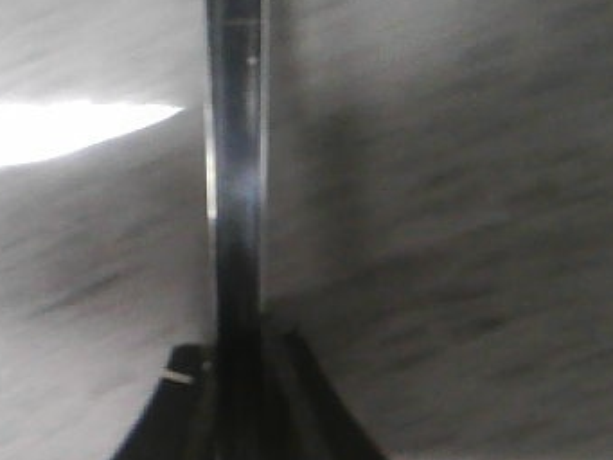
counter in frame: true
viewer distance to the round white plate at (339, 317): not in the image
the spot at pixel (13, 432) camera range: 13.7 cm
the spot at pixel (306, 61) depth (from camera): 11.6 cm
